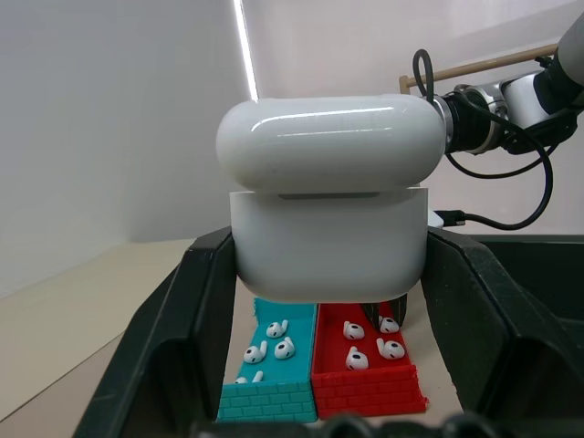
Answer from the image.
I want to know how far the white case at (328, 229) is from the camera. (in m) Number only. 0.087
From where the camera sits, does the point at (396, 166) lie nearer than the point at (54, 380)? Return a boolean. True
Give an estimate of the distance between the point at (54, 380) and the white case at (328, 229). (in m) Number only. 0.383
